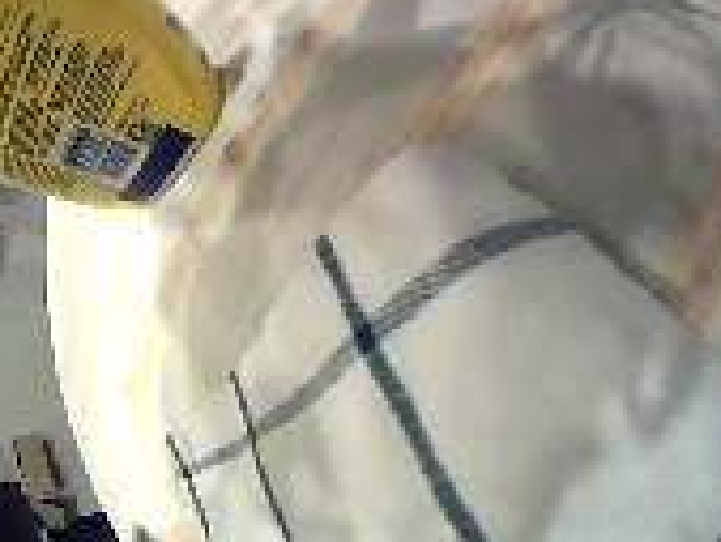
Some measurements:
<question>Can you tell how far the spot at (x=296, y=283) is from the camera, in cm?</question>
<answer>Approx. 6.5cm</answer>
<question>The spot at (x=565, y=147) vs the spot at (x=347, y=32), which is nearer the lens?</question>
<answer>The spot at (x=565, y=147)</answer>
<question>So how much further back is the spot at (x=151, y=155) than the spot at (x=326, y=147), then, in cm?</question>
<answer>Approx. 2.5cm</answer>
